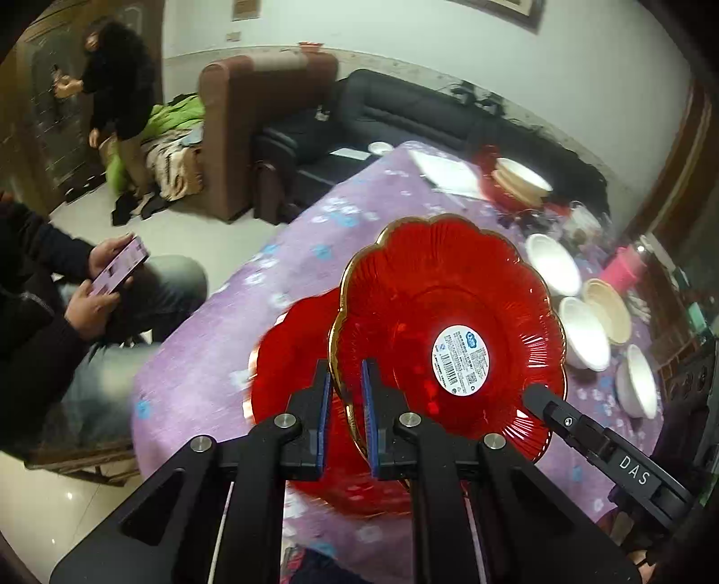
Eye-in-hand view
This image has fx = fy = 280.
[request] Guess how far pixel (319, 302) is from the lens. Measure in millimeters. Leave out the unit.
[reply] 249
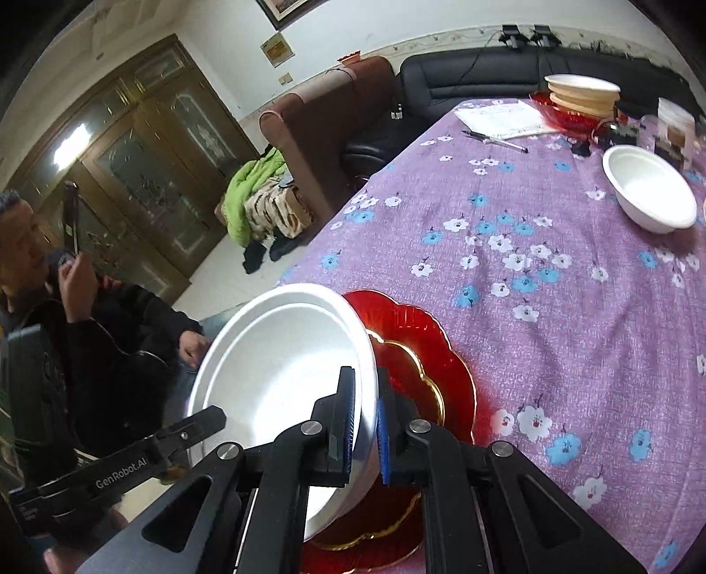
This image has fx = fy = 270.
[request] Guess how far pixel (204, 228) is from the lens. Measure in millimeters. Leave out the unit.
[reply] 2626
